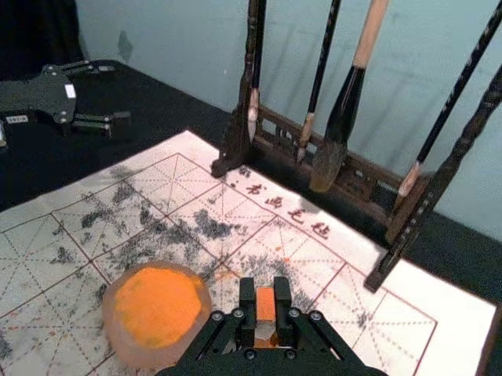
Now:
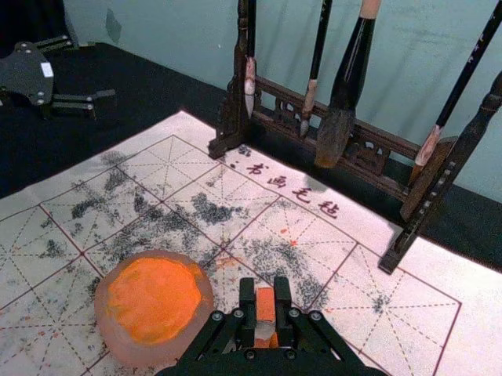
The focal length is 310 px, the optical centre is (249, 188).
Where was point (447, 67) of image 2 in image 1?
[431, 107]
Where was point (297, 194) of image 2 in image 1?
[292, 215]
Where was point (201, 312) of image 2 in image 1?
[200, 319]
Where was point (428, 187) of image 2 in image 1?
[409, 215]
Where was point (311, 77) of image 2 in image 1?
[309, 110]
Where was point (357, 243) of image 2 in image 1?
[345, 262]
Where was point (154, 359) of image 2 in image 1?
[156, 361]
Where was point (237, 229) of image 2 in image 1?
[235, 244]
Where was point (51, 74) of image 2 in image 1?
[73, 96]
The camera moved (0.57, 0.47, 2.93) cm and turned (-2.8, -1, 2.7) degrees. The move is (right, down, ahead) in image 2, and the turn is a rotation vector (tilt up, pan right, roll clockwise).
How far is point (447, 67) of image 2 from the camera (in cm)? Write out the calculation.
Match in image 1: (431, 107)
Lens distortion: small
Without the rotation = (431, 107) rotated by (2.8, 1, -2.7) degrees = (437, 81)
Shift in y = 81 - 67 = 14 px
Pixels from centre = 81 - 188 = -107 px
Depth = (focal length * move down - pixels from centre * move ahead) / shift = (310 * 0.47 - (-107) * 2.93) / 14 = (145.7 - (-313.51)) / 14 = 459.21 / 14 = 32.8 cm
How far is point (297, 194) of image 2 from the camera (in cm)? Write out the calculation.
Match in image 1: (292, 215)
Lens distortion: small
Without the rotation = (292, 215) rotated by (2.8, 1, -2.7) degrees = (298, 198)
Shift in y = 198 - 194 = 4 px, too small to triangulate
Depth: about 36.7 cm
